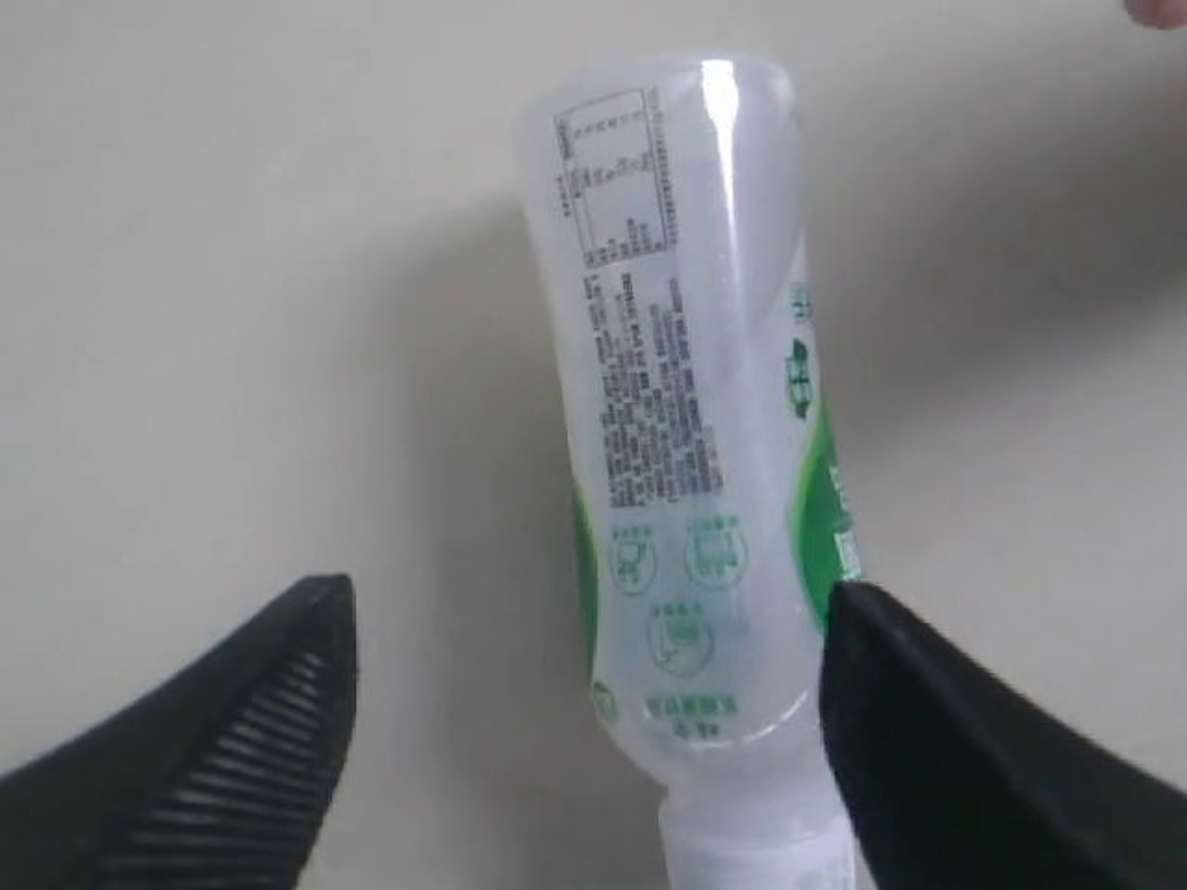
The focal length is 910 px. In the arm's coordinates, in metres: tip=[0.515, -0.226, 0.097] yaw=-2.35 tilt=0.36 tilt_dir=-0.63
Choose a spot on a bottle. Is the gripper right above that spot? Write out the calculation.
Bottle: pixel (657, 162)
Going straight down, the gripper lands at: (615, 559)
Gap right in the image ≈ 0.007 m
Gap up in the image ≈ 0.078 m
Image right, in the arm's axes = (cos(yaw), sin(yaw)) = (cos(-2.35), sin(-2.35)) = (-0.703, -0.711)
Image up, in the arm's axes = (-sin(yaw), cos(yaw)) = (0.711, -0.703)
Move = gap right × image right + gap up × image up = 0.007 × (-0.703, -0.711) + 0.078 × (0.711, -0.703) = (0.051, -0.060) m
Target = tip + move = (0.515, -0.226) + (0.051, -0.060) = (0.566, -0.286) m
Length of the move = √(0.051² + (-0.060)²) = 0.079 m
Lined up (within 0.02 m)? 0.079 ≥ 0.02, so no
